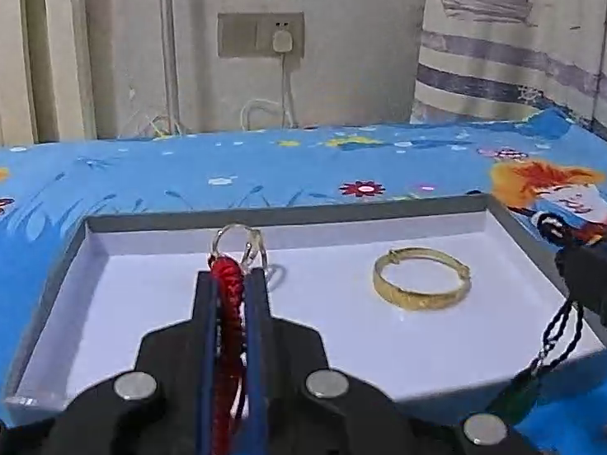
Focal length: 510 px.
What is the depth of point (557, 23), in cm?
61.3
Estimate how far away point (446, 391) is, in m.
0.18
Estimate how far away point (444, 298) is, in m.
0.27
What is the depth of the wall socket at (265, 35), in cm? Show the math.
True size ≈ 17.8 cm
Edge pixels: (217, 35), (303, 35)
Size in pixels = 303 − 217 = 86 px
Depth = focal length × true size / size in pixels = 510 × 17.8 / 86 = 105.6 cm
